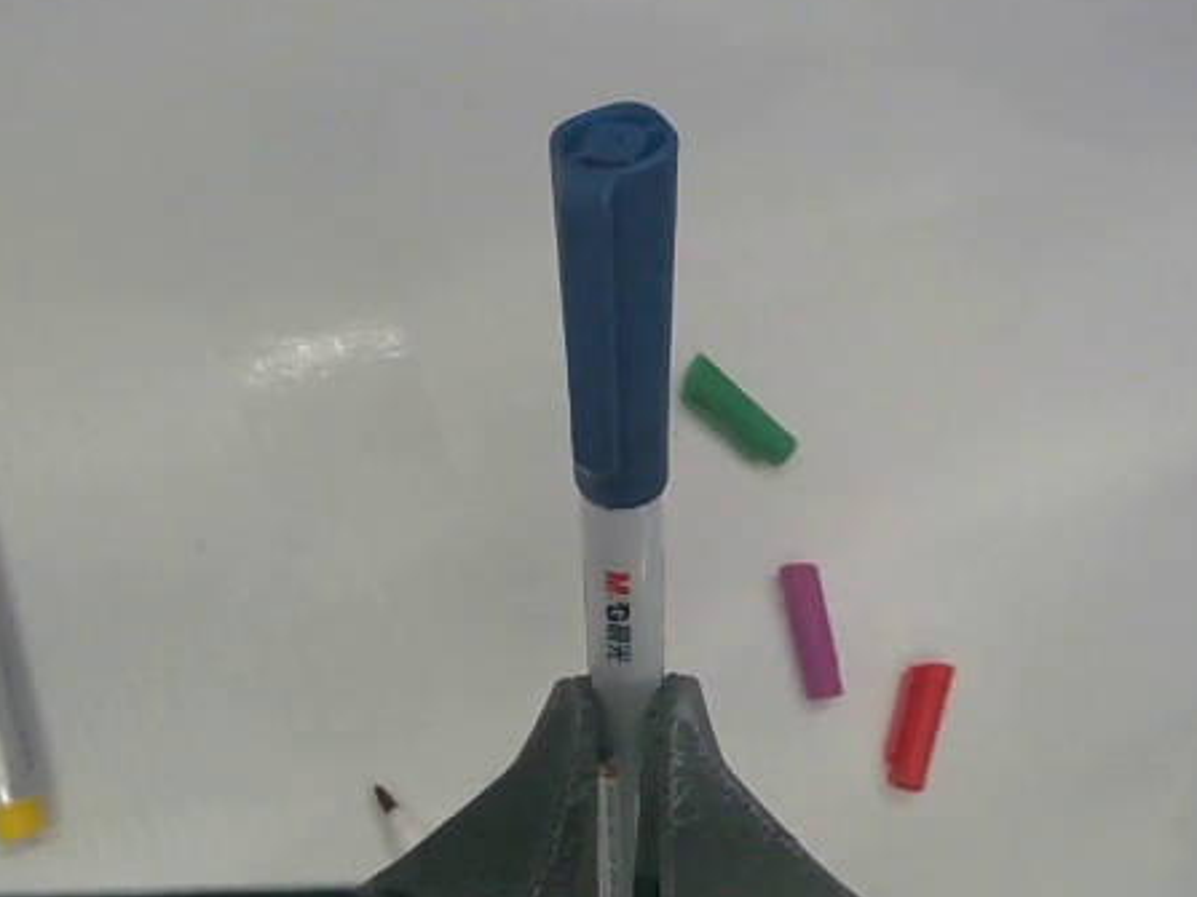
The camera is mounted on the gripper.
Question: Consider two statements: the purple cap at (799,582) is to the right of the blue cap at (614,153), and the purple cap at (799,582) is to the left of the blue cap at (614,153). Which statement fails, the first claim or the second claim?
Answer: the second claim

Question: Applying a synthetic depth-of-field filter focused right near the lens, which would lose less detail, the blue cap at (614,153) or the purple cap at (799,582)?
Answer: the blue cap

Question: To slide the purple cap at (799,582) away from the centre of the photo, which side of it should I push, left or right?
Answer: left

